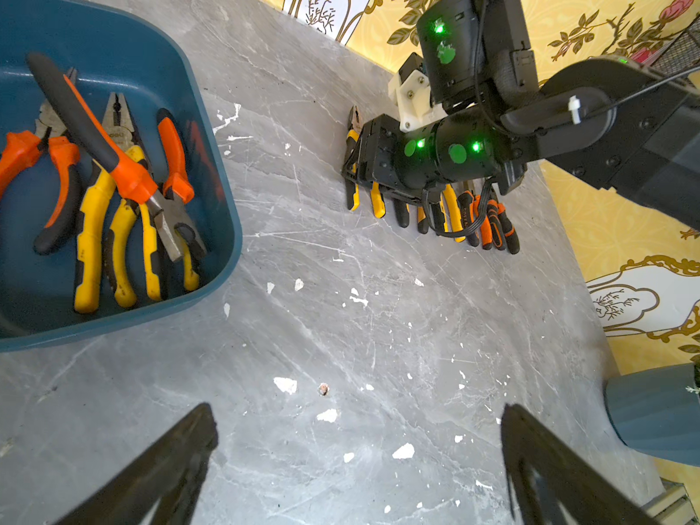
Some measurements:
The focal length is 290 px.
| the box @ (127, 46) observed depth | 0.257 meters. |
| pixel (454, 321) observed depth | 0.393 meters. |
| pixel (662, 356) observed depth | 0.568 meters. |
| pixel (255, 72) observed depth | 0.382 meters. |
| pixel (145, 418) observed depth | 0.212 meters. |
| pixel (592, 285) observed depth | 0.674 meters. |
